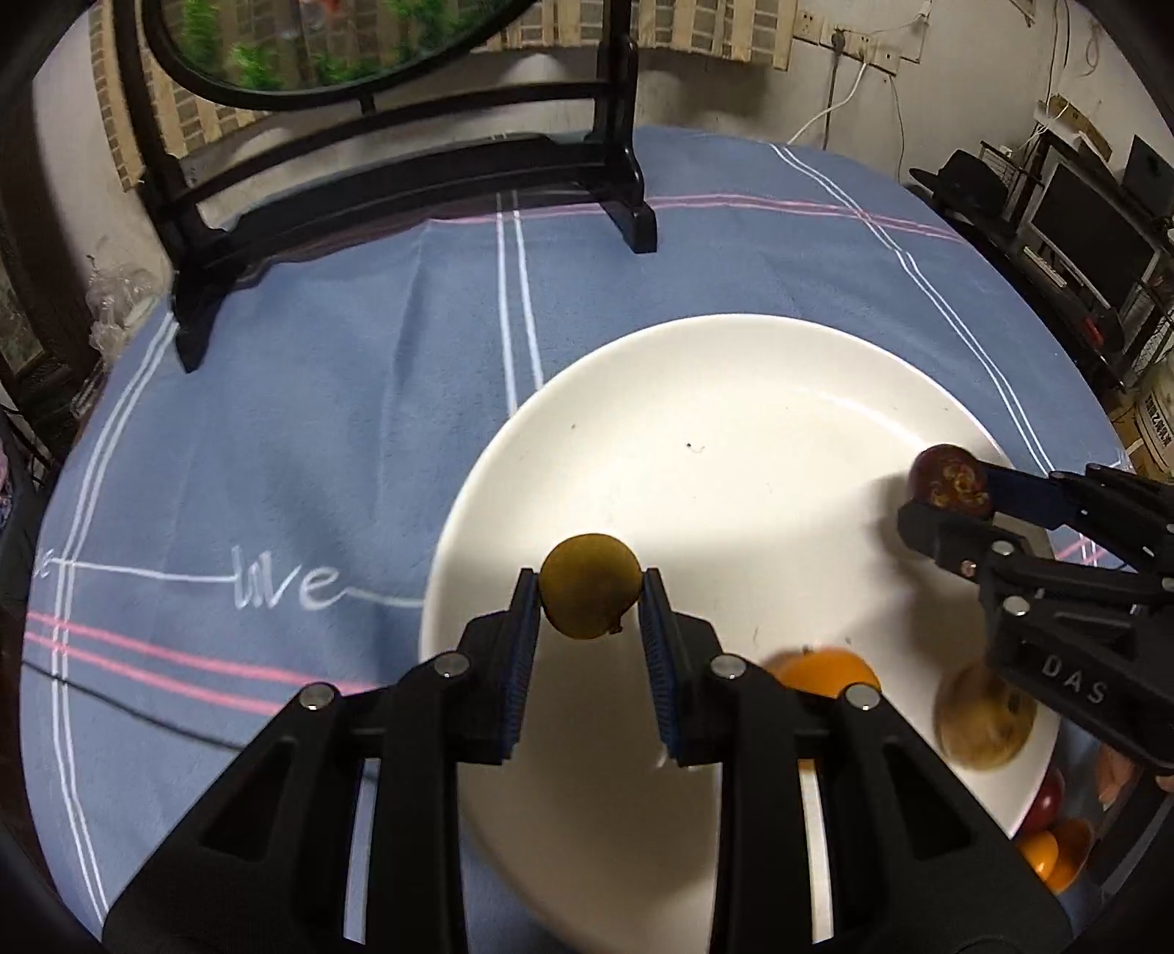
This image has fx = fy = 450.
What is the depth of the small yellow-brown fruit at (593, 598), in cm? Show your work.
Physical size: about 2.8 cm
Edges: (582, 534), (601, 637)
Size in the image = sqrt((601 - 582)^2 + (637 - 534)^2) = 105 px
Depth = focal length * physical size / size in the image = 450 * 2.8 / 105 = 12.0 cm
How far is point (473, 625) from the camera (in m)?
0.095
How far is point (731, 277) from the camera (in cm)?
25.3
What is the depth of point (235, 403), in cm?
19.5
